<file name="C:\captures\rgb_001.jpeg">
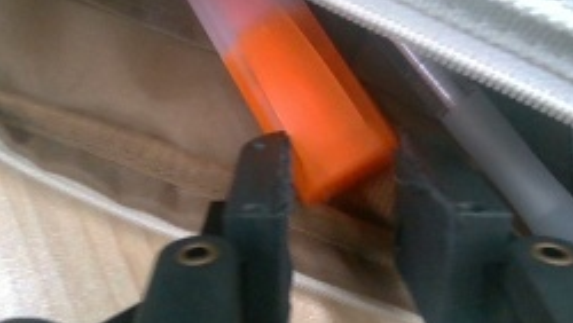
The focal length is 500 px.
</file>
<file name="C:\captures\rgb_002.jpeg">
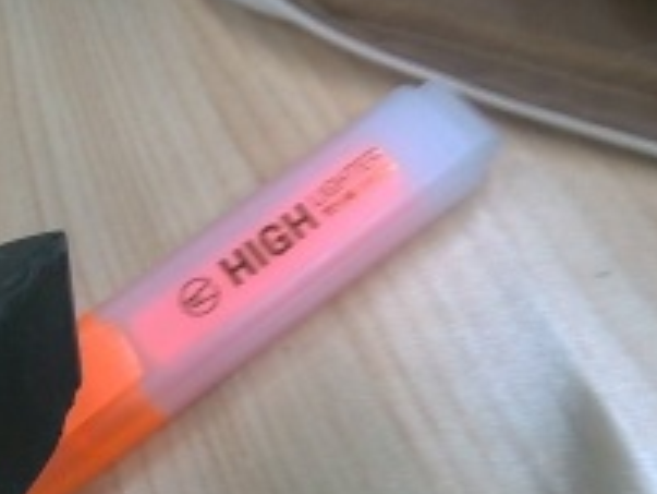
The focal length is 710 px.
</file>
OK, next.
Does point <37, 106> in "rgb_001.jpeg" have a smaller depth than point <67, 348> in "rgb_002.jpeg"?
no
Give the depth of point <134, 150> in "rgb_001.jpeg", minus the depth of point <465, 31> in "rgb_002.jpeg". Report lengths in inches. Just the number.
-1.1
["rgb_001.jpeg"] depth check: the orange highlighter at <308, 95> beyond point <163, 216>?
no
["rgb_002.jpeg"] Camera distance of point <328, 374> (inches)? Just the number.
5.2
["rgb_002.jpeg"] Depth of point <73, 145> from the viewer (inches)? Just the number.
6.3
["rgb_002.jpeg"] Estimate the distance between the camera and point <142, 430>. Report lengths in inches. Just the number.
5.0
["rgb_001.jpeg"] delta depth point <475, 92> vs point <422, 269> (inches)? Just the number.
1.4
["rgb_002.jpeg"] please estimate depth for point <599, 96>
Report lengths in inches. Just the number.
5.7
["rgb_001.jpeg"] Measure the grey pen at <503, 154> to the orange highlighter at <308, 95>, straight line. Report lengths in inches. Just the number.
2.0
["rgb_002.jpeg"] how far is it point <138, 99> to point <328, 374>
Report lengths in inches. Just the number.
3.1
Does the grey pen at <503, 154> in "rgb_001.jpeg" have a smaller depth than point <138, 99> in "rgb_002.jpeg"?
yes
